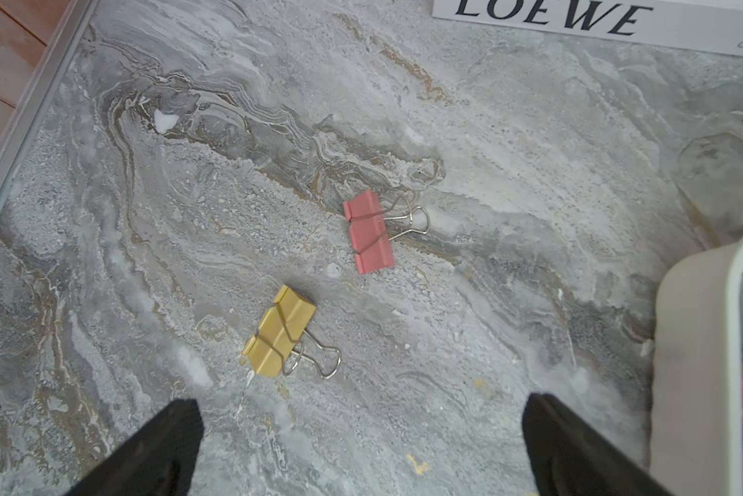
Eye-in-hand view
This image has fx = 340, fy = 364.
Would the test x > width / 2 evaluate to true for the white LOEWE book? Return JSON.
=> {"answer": "yes"}
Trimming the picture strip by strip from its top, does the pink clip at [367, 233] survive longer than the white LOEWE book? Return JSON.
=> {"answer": "yes"}
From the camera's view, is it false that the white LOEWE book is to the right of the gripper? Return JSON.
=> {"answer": "no"}
